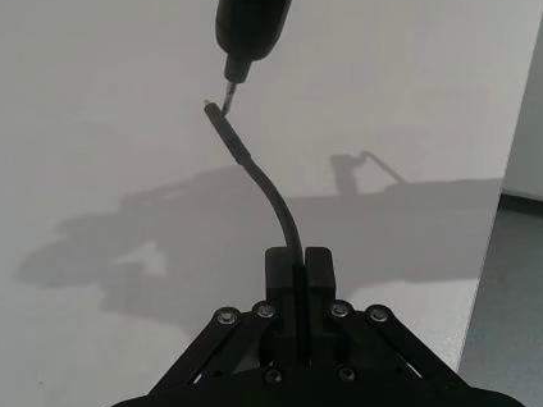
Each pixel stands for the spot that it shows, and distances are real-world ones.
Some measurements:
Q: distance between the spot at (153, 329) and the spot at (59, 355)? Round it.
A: approx. 2 inches
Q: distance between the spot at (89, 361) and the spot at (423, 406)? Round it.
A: approx. 8 inches
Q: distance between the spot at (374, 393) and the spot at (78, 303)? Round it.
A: approx. 9 inches
